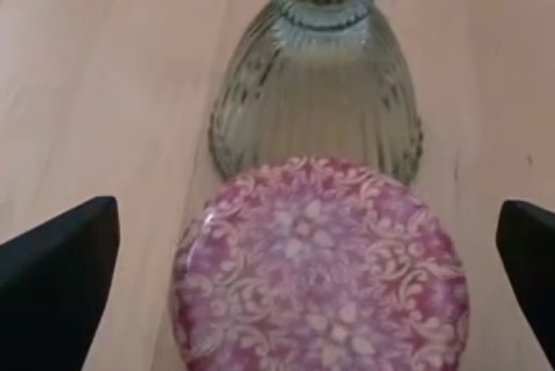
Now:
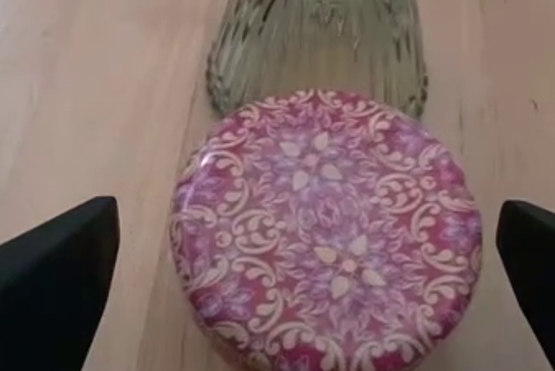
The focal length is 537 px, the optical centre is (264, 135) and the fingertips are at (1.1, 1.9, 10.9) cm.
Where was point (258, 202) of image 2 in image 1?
[253, 271]
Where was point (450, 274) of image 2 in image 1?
[437, 342]
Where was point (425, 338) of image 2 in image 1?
out of view
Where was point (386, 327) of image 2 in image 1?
out of view
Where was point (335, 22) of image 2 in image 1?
[327, 88]
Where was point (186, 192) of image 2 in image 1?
[185, 261]
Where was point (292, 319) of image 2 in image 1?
out of view
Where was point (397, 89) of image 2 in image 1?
[391, 148]
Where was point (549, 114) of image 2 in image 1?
[541, 169]
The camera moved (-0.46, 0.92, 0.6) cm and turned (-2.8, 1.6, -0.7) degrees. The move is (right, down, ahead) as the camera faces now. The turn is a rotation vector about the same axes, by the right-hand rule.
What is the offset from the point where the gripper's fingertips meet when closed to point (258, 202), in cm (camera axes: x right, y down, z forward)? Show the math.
Same point in image 1: (253, 271)
Lens distortion: small
Corrected for the turn = (253, 271) rotated by (2.8, -1.6, 0.7) degrees = (237, 243)
Parallax in y = 243 - 202 = 41 px
Pixels from centre = 243 - 135 = 108 px
Depth = (focal length * move down - pixels from centre * move ahead) / parallax = (537 * 0.92 - 108 * 0.6) / 41 = (494.04 - 64.8) / 41 = 429.24 / 41 = 10.5 cm
Right of the camera = (x - centre x) * depth / focal length = (258 - 264) * 10.5 / 537 = -0.1 cm
Down from the camera = (y - centre y) * depth / focal length = (202 - 135) * 10.5 / 537 = 1.3 cm
From the fingertips = (right, down, depth) - fingertips = (-0.1, 1.3, 10.5) - (1.1, 1.9, 10.9) = (-1.2, -0.6, -0.4) cm
If I closed now, would that point be between the fingertips? yes
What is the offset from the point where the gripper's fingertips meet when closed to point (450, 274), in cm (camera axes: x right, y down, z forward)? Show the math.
Same point in image 1: (437, 342)
Lens distortion: small
Corrected for the turn = (437, 342) rotated by (2.8, -1.6, 0.7) degrees = (415, 313)
Parallax in y = 313 - 274 = 39 px
Pixels from centre = 313 - 135 = 178 px
Depth = (focal length * move down - pixels from centre * move ahead) / parallax = (537 * 0.92 - 178 * 0.6) / 39 = (494.04 - 106.8) / 39 = 387.24 / 39 = 9.9 cm
Right of the camera = (x - centre x) * depth / focal length = (450 - 264) * 9.9 / 537 = 3.4 cm
Down from the camera = (y - centre y) * depth / focal length = (274 - 135) * 9.9 / 537 = 2.6 cm
From the fingertips = (right, down, depth) - fingertips = (3.4, 2.6, 9.9) - (1.1, 1.9, 10.9) = (2.3, 0.7, -1.0) cm
If I closed now, would that point be between the fingertips? maybe
